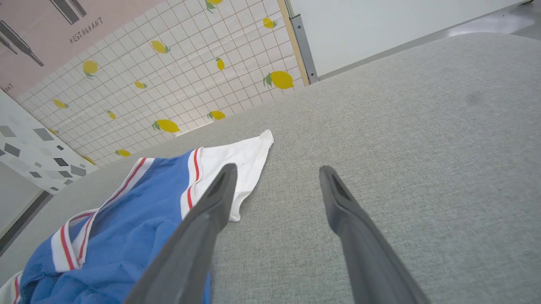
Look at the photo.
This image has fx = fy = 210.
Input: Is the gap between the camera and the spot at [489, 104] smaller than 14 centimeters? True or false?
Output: false
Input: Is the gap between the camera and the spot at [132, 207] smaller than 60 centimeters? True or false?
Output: true
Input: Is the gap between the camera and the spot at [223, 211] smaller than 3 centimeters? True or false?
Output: false
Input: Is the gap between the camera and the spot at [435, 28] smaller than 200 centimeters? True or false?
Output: true
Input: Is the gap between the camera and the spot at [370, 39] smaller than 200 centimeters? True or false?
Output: true
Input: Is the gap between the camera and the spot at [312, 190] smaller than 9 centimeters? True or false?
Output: false
